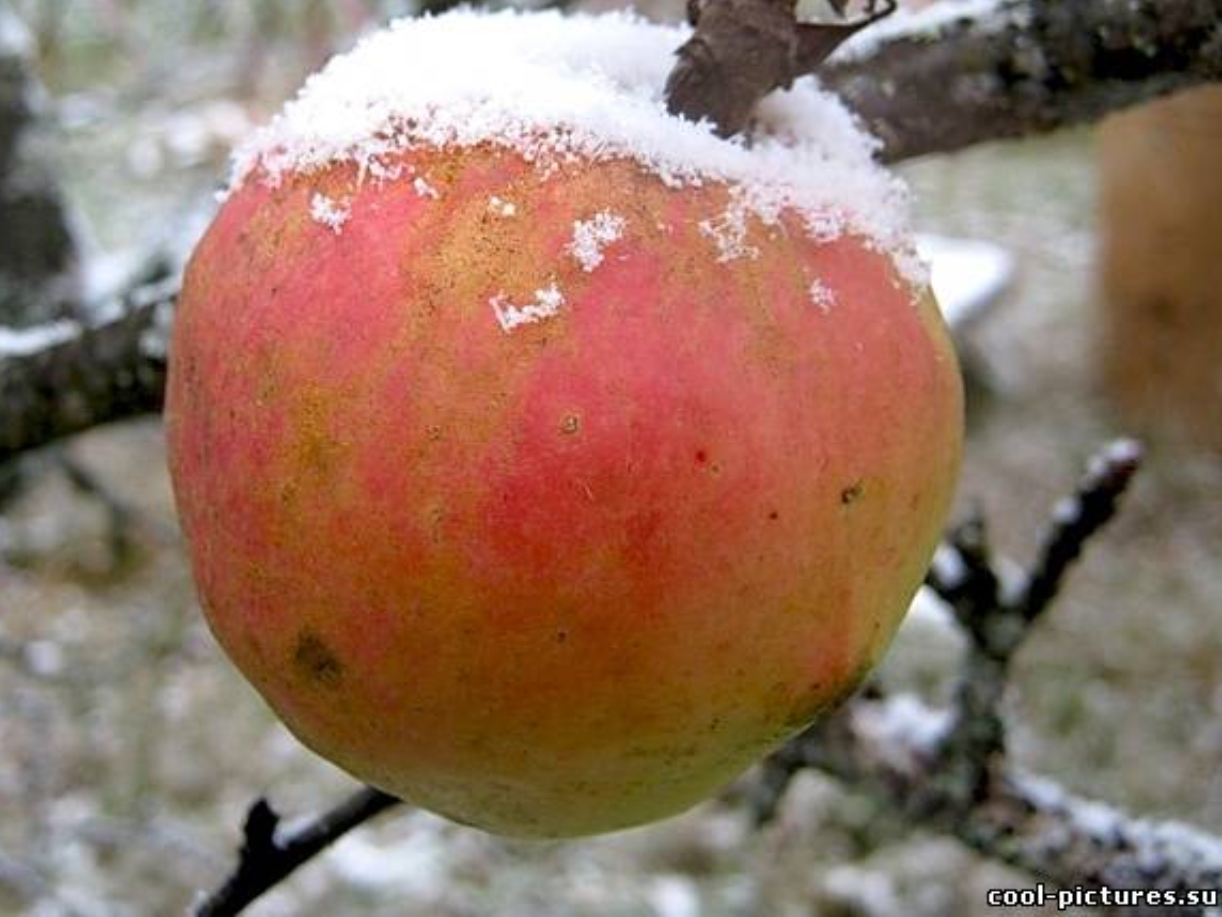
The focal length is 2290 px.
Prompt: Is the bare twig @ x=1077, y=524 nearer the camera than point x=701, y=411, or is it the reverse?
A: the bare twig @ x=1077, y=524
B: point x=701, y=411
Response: B

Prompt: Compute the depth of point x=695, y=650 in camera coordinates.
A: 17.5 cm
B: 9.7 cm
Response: A

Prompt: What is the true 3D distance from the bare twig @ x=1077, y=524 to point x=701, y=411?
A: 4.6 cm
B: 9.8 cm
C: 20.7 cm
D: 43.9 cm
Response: B

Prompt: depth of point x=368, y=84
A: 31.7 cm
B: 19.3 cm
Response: B

